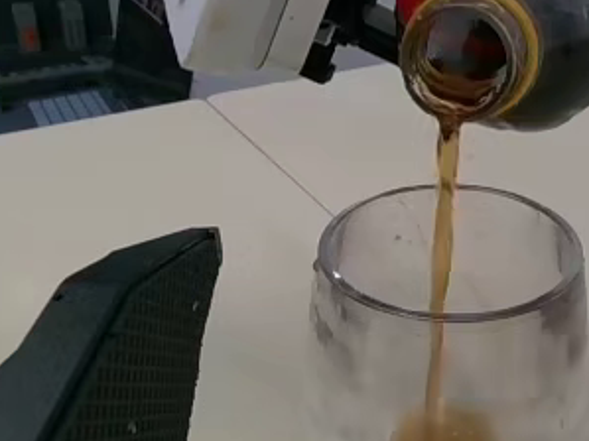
Q: Is the surface at column 156, row 402 nearer to the point the photo was taken from than the surface at column 201, row 32? (Y/N)
A: Y.
Q: In this image, which is closer: the surface at column 184, row 42 or the surface at column 164, row 424?
A: The surface at column 164, row 424.
Q: Camera-to-surface at column 199, row 241 range? Round it.
A: 10 cm.
Q: Based on this photo, what's the distance between the surface at column 178, row 351 and the surface at column 196, row 60? Round it.
A: 11 cm.
Q: Is the surface at column 196, row 60 out past 8.1 cm from the camera? (Y/N)
A: Y.
Q: Is distance camera to the surface at column 178, row 351 smaller than 18 cm? (Y/N)
A: Y.
